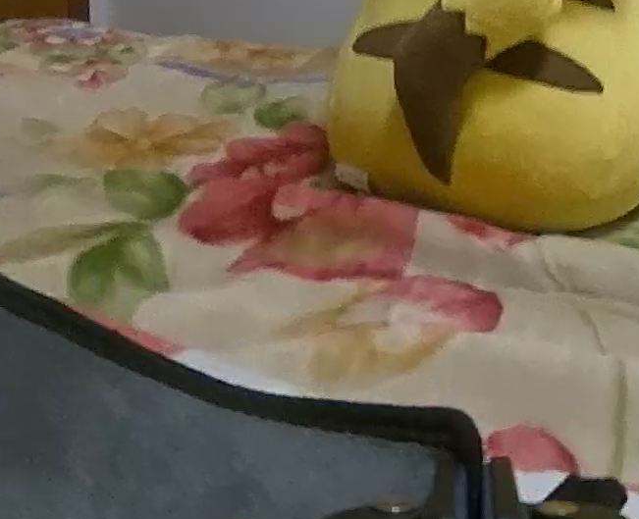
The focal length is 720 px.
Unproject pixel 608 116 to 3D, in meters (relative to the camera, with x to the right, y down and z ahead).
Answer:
(0.168, -0.088, 0.403)

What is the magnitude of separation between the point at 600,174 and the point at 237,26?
142.1 centimetres

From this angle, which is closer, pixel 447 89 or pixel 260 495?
pixel 260 495

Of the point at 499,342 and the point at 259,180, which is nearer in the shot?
the point at 499,342

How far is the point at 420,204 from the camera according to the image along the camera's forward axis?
451 mm

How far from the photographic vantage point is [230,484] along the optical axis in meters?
0.178

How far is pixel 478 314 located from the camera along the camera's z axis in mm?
365

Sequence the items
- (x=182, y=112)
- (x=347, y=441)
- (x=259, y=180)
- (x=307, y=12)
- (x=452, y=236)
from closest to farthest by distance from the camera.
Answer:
(x=347, y=441) < (x=452, y=236) < (x=259, y=180) < (x=182, y=112) < (x=307, y=12)

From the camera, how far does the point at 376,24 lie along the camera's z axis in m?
0.445

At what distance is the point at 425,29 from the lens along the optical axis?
1.265 feet

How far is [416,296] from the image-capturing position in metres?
0.376

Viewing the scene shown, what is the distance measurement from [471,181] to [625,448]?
19.5 centimetres

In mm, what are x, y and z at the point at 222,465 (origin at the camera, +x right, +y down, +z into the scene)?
(-26, 52, 182)

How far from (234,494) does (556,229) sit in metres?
0.317

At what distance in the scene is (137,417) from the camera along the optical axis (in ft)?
0.649

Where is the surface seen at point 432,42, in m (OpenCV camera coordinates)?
(0.058, -0.119, 0.384)

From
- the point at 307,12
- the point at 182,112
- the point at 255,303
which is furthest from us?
the point at 307,12

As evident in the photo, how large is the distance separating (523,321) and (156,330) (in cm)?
18.4

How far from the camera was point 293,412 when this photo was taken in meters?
0.182

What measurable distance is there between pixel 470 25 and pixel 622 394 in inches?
8.18

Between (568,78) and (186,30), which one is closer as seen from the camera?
(568,78)

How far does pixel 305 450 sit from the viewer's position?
0.175m

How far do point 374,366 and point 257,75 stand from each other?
48.3 cm
